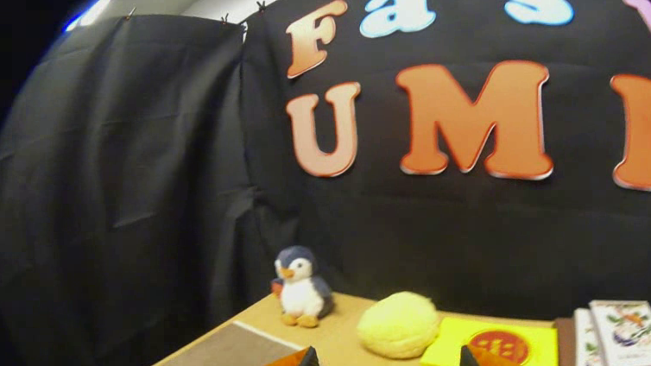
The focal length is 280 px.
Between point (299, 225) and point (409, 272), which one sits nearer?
point (409, 272)

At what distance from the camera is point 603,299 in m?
0.375

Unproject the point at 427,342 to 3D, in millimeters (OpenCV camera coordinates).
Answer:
(185, 350, 437)

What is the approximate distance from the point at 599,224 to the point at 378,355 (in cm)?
61.3

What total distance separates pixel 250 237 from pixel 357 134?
0.660 metres

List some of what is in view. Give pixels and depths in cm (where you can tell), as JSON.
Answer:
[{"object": "toy penguin", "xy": [301, 287], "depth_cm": 66.1}, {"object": "yellow plush ball", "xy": [400, 324], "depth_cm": 45.3}, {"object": "grey-brown mat", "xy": [212, 362]}, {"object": "flat yellow box", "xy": [494, 345]}]

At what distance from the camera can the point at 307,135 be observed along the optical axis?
0.971m

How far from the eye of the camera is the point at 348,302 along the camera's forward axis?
0.741 meters

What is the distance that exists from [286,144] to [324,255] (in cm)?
49.5

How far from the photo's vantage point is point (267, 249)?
1149 mm

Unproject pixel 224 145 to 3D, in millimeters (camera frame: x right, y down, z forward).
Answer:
(-425, -192, 1138)

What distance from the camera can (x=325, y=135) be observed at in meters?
0.917

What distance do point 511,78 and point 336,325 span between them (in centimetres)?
82.2

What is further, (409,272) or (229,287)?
(229,287)

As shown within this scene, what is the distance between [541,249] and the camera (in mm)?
503

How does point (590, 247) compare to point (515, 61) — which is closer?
point (590, 247)

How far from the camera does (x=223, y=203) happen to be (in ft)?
3.696

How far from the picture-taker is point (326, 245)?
100.1cm
